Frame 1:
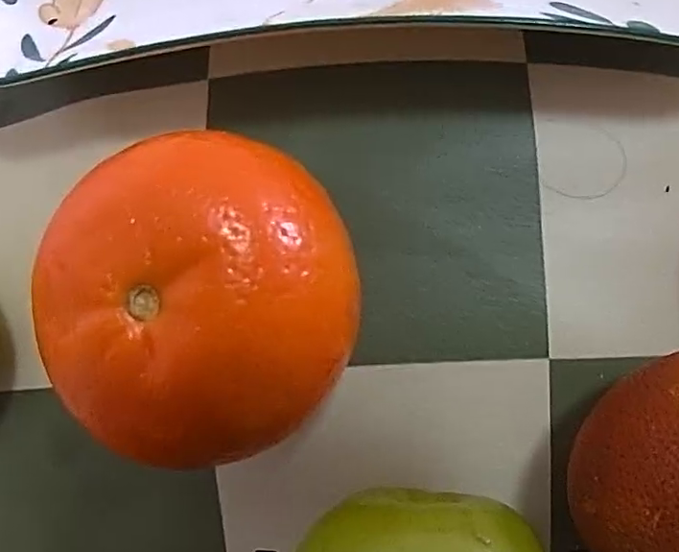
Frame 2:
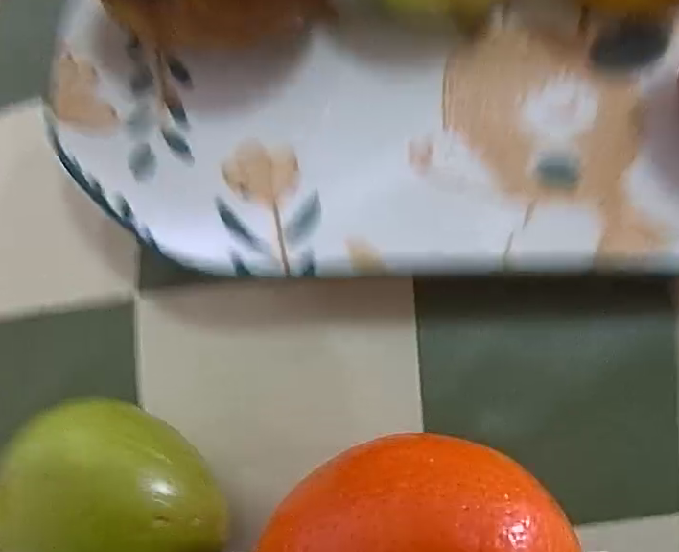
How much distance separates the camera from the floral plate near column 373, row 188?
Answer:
Roughly 166 millimetres.
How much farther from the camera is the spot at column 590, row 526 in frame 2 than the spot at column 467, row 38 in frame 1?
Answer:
21 millimetres.
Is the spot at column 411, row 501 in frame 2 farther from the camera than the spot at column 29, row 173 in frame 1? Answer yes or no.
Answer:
No.
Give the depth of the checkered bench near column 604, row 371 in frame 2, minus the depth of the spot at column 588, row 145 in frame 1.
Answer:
36 millimetres.
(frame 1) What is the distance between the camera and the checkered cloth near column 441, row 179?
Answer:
Roughly 127 millimetres.
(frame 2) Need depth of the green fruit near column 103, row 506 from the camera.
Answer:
Roughly 123 millimetres.
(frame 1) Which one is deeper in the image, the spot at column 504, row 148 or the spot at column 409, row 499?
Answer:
The spot at column 504, row 148.
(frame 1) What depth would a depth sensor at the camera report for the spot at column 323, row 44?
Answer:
Roughly 134 millimetres.
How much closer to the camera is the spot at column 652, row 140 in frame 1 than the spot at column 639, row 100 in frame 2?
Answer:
46 millimetres.
